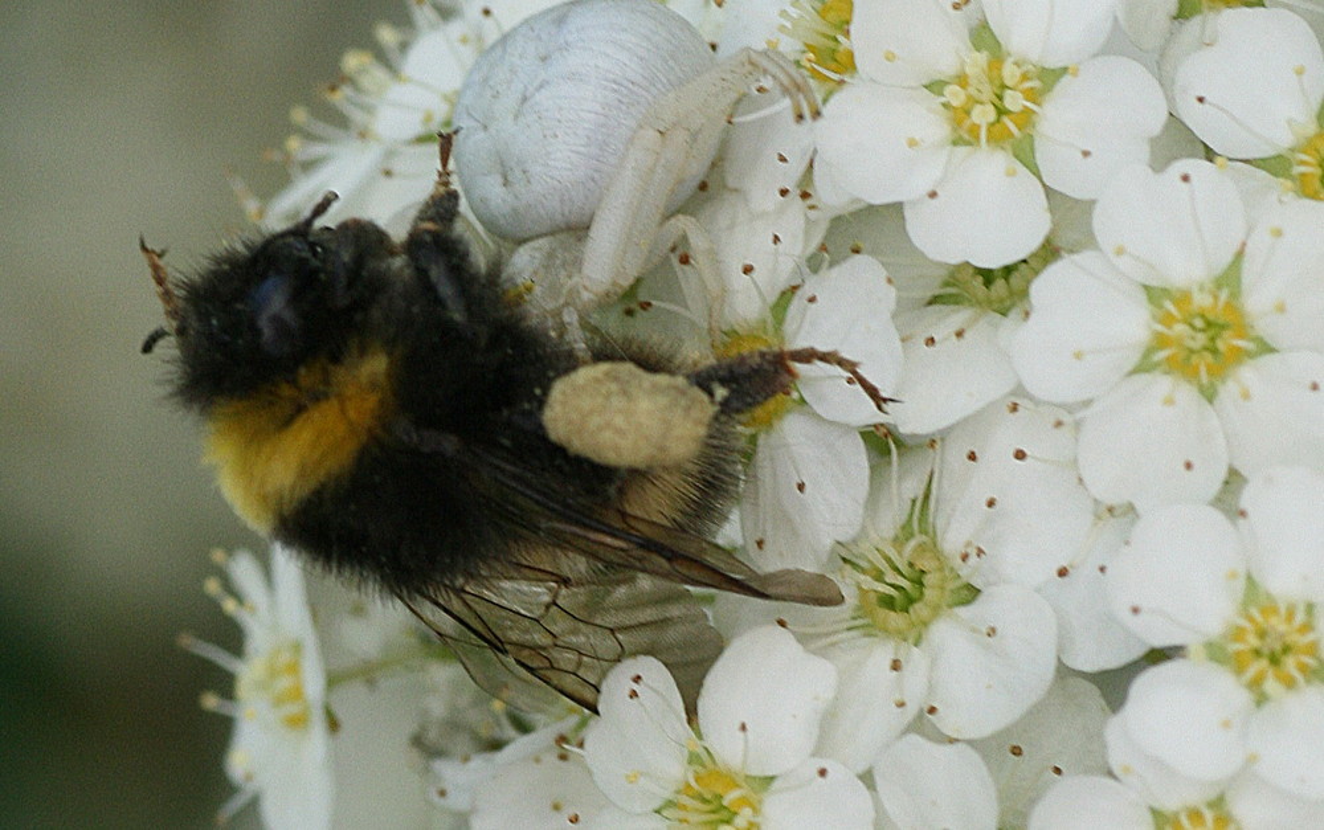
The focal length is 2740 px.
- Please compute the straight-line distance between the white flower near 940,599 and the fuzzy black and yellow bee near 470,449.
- approximately 1.3 cm
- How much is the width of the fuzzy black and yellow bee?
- approximately 0.7 cm
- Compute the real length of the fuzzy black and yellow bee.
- approximately 1.7 cm
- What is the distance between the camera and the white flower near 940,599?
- approximately 6.4 cm
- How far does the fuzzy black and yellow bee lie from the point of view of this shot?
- approximately 5.8 cm
